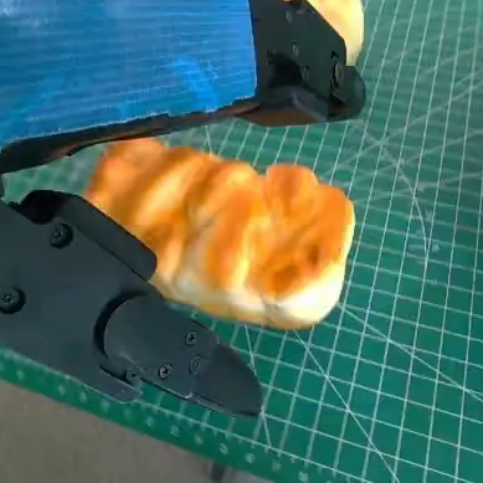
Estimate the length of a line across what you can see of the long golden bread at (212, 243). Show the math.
Physical size ≈ 5.7 cm
Edge pixels: (201, 311), (228, 159)
Apparent size = √((228 - 201)² + (311 - 159)²) = 154 px
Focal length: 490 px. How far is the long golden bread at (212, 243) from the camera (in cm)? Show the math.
Distance from the camera = focal length · physical size / apparent size = 490 · 5.7 / 154 = 18.1 cm
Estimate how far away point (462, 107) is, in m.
0.25
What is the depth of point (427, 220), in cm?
21.5
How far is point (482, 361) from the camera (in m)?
0.18
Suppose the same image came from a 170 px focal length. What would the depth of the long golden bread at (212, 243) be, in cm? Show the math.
Distance from the camera = focal length · physical size / apparent size = 170 · 5.7 / 154 = 6.3 cm
